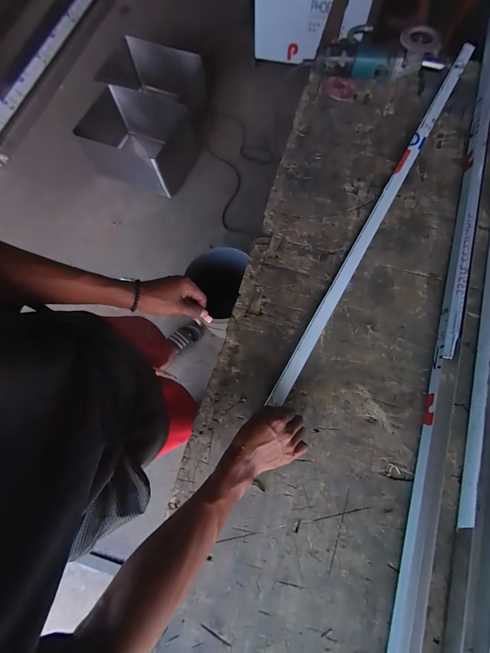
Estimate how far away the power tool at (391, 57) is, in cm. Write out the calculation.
Opposite edges: (315, 60), (446, 62)
True size across the line of sight ~ 33.8 cm
Size in the image = sqrt((446 - 315)**2 + (62 - 60)**2) = 131 px
Focal length ~ 280 px
Distance = focal length * true size / size in the image = 280 * 33.8 / 131 = 72.2 cm
